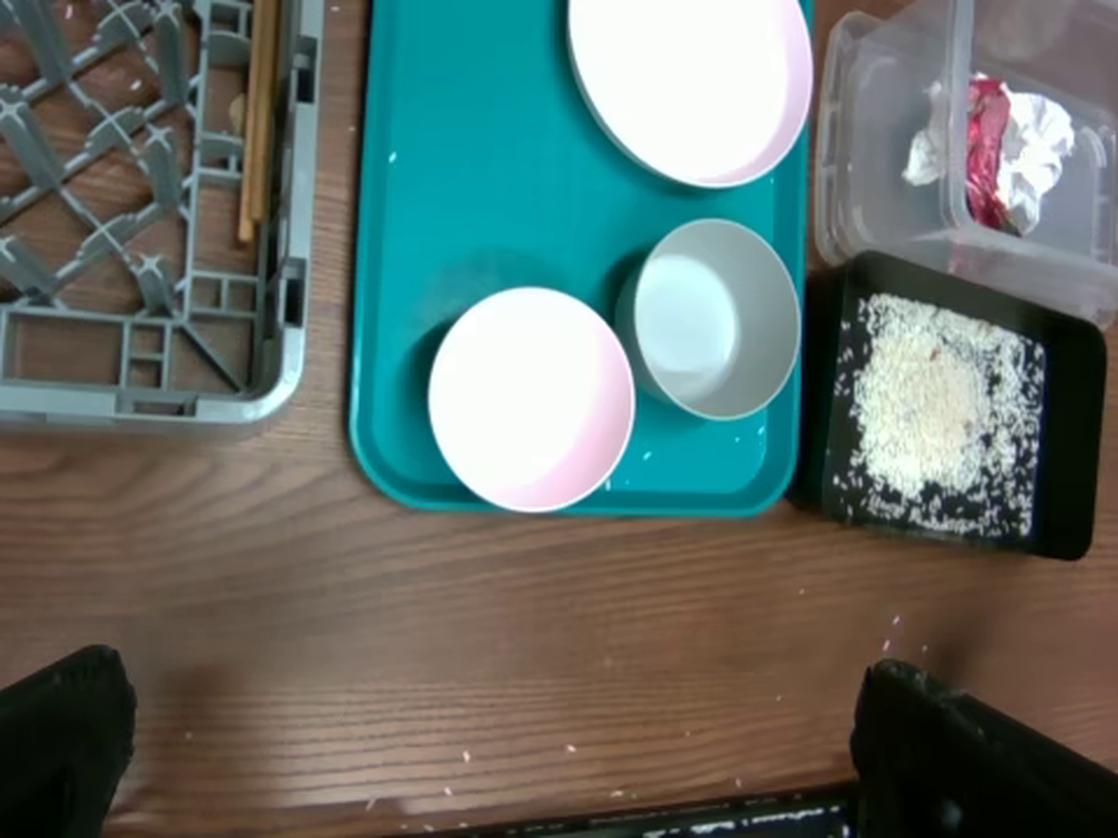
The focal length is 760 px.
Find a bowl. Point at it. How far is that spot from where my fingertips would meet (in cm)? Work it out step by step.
Where the fingertips would meet: pixel (488, 688), depth ~ 9.5 cm
Bowl: pixel (532, 380), depth ~ 43.2 cm
Ahead = object depth - fingertip depth = 43.2 - 9.5 = 33.7 cm
Right of the fingertips ~ 2.1 cm
Down from the fingertips ~ -5.7 cm
Distance = sqrt(ahead**2 + right**2 + down**2) = sqrt(33.7**2 + 2.1**2 + (-5.7)**2) = 34.2 cm
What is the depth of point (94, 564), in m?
0.38
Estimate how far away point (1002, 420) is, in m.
0.60
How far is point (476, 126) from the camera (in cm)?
45.0
